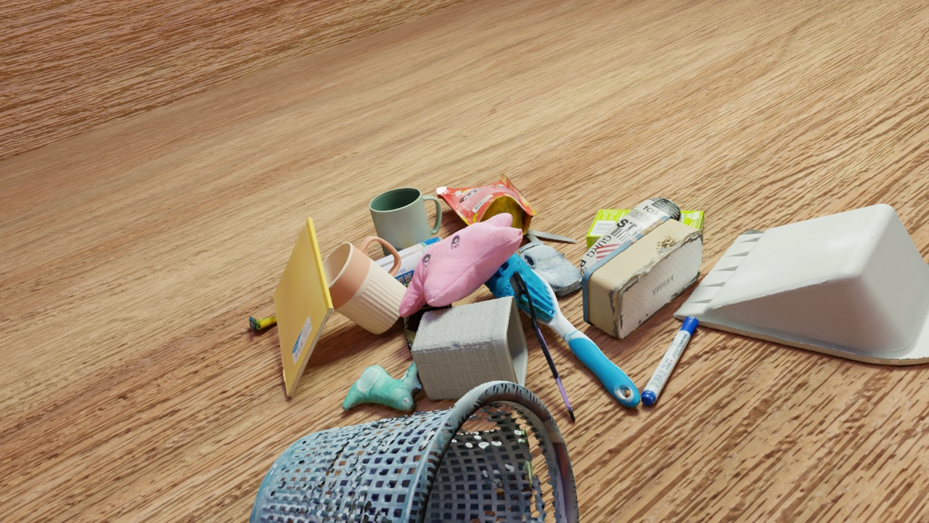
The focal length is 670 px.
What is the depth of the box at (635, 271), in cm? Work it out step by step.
Edges: (585, 320), (700, 231)
Physical size across the view ≈ 18.0 cm
Size in pixels = √((700 − 585)² + (320 − 231)²) = 145 px
Depth = focal length × physical size ÷ size in pixels = 670 × 18.0 ÷ 145 = 83.2 cm
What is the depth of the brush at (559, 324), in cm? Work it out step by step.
Edges: (498, 268), (638, 401)
Physical size across the view ≈ 23.4 cm
Size in pixels = √((638 − 498)² + (401 − 268)²) = 193 px
Depth = focal length × physical size ÷ size in pixels = 670 × 23.4 ÷ 193 = 81.2 cm
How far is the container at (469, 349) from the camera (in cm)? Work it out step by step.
Edges: (413, 359), (525, 336)
Physical size across the view ≈ 13.2 cm
Size in pixels = √((525 − 413)² + (359 − 336)²) = 114 px
Depth = focal length × physical size ÷ size in pixels = 670 × 13.2 ÷ 114 = 77.6 cm
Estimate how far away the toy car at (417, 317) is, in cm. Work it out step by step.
Edges: (451, 303), (409, 349)
Physical size across the view ≈ 8.3 cm
Size in pixels = √((451 − 409)² + (349 − 303)²) = 62 px
Depth = focal length × physical size ÷ size in pixels = 670 × 8.3 ÷ 62 = 89.7 cm
